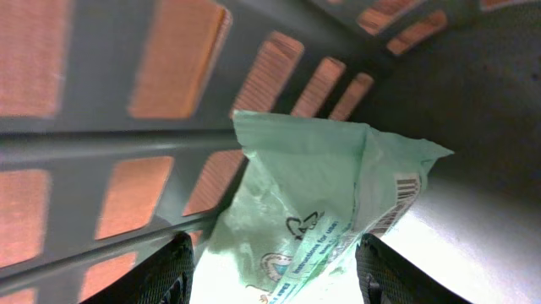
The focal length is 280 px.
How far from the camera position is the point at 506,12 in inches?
4.42

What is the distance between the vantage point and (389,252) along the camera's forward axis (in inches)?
2.98
